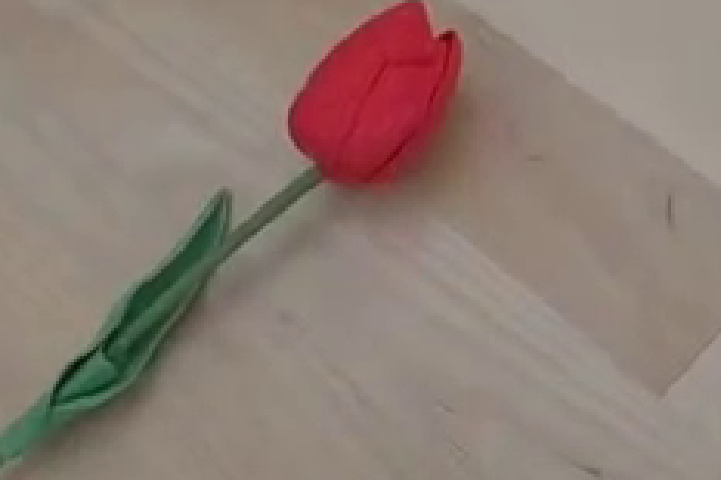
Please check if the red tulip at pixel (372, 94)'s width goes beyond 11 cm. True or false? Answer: false
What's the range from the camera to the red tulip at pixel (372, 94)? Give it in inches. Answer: 9 in
